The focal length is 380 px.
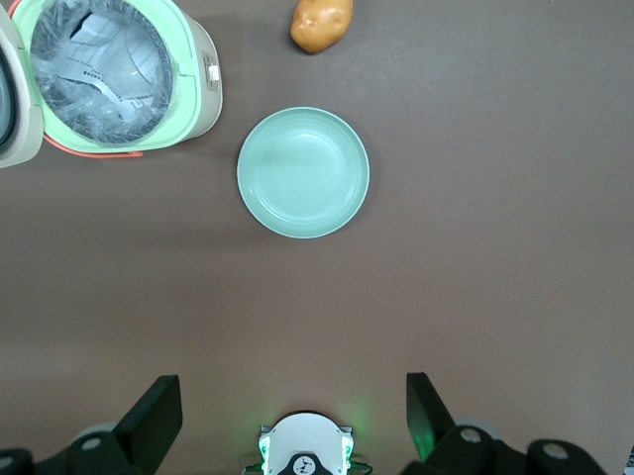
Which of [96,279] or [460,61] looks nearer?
[460,61]

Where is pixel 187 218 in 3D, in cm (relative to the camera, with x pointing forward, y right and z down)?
(61.1, -21.4, -3.2)

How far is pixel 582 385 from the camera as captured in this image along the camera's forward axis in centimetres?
72.1

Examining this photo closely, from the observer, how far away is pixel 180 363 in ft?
2.285

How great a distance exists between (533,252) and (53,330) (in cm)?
84.4

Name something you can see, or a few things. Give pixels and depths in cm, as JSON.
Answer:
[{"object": "rice cooker", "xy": [119, 84], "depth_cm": 38.8}]

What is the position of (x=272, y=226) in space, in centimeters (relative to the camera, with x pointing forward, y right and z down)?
(60.0, -7.6, -1.9)

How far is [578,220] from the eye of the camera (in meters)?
0.619

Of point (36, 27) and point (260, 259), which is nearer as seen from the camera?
point (36, 27)

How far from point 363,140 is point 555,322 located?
476 millimetres

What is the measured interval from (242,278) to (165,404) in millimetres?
525

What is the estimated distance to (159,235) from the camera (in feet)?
2.033

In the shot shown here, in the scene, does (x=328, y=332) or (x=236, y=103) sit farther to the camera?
(x=328, y=332)

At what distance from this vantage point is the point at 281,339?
68.2 centimetres

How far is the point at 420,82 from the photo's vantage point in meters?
0.552

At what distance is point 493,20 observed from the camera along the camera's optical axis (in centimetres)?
52.8

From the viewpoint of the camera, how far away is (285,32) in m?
0.530

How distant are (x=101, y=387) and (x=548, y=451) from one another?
0.813 m
